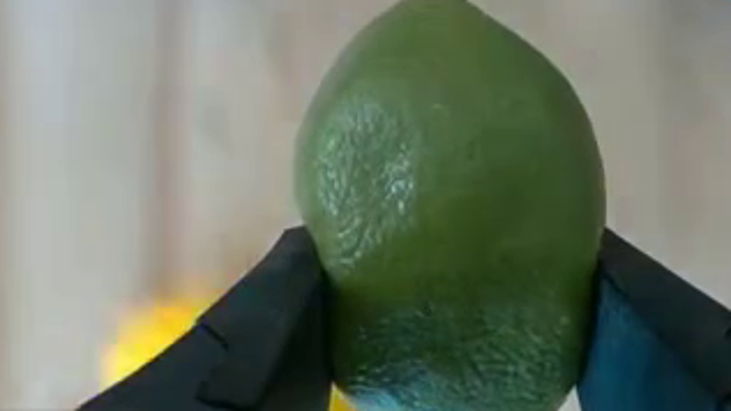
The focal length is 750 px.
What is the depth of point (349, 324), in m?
0.090
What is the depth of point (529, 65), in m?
0.090
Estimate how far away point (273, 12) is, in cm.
23.8
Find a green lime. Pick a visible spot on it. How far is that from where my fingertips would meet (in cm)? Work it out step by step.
Where the fingertips would meet: pixel (450, 269), depth ≈ 11.0 cm
Green lime: pixel (450, 192), depth ≈ 8.4 cm
Ahead = object depth − fingertip depth = 8.4 − 11.0 = -2.6 cm
Right of the fingertips ≈ -0.2 cm
Down from the fingertips ≈ -1.3 cm
Straight-line distance = √(ahead² + right² + down²) = √((-2.6)² + (-0.2)² + (-1.3)²) = 2.9 cm
